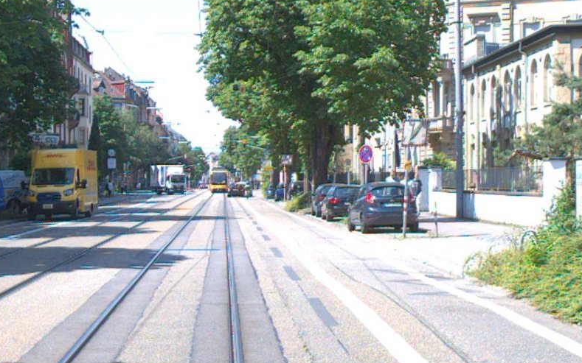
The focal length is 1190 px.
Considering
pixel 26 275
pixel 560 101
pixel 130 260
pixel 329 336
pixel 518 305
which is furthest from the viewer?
pixel 560 101

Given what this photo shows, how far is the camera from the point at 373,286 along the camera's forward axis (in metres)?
17.5

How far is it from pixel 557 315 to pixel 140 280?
22.6 feet

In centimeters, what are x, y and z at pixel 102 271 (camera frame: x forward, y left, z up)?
(1947, 310, -141)

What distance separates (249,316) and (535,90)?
47805 millimetres

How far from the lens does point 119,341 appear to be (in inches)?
441

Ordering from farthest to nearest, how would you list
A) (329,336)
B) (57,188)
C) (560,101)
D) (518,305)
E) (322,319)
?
(560,101) > (57,188) > (518,305) > (322,319) > (329,336)

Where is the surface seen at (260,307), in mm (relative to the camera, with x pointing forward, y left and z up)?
(14261, 370, -1440)

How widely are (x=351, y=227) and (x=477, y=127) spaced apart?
34.1m

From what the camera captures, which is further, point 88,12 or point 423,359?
point 88,12

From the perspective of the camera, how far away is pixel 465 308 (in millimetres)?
14394

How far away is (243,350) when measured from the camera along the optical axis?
10599 mm

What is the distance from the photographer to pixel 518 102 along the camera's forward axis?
62064 millimetres

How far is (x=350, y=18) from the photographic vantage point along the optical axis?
42.9 meters

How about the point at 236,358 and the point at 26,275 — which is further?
the point at 26,275

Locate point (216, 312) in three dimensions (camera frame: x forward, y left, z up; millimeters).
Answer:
(13667, 860, -1440)

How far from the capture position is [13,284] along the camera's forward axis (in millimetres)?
17196

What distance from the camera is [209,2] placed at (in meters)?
57.1

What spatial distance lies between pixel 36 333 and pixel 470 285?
8851 mm

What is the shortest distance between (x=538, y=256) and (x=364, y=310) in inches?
168

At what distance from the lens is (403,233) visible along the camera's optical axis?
106 ft

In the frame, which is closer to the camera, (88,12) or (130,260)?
(130,260)

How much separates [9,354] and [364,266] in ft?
39.8
